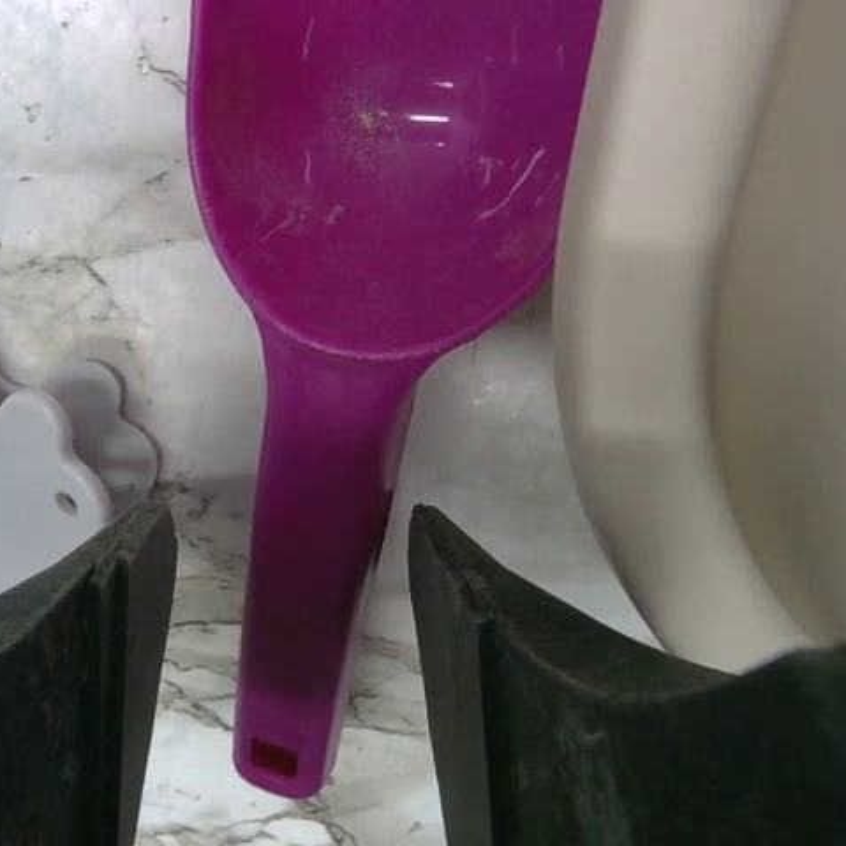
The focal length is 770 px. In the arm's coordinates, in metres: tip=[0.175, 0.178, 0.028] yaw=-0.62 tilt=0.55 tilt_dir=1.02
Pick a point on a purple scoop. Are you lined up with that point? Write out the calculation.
Purple scoop: at (381, 113)
Spot straight below the gripper: (289, 524)
Gap right in the image ≈ 0.017 m
Gap up in the image ≈ 0.072 m
Image right, in the arm's axes = (cos(yaw), sin(yaw)) = (cos(-0.62), sin(-0.62)) = (0.814, -0.581)
Image up, in the arm's axes = (-sin(yaw), cos(yaw)) = (0.581, 0.814)
Move = gap right · image right + gap up · image up = 0.017 · (0.814, -0.581) + 0.072 · (0.581, 0.814) = (0.056, 0.049) m
Goal = tip + move = (0.175, 0.178) + (0.056, 0.049) = (0.231, 0.227) m
Length of the move = √(0.056² + 0.049²) = 0.074 m
Lined up (within 0.02 m)? 0.074 ≥ 0.02, so no
